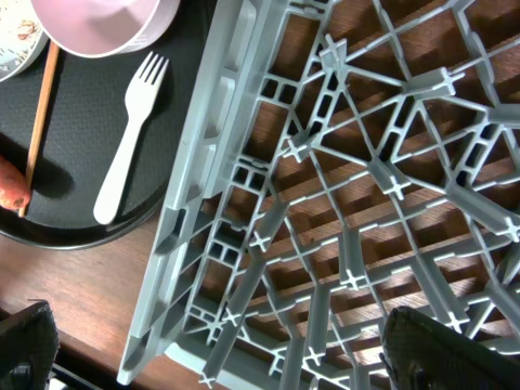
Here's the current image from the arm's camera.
Query: How far must the arm move sideways so the gripper is aligned with the orange carrot? No need to be exact.
Result: left: 8 inches
Query: The orange carrot — depth? No need to be exact.
Result: 13 inches
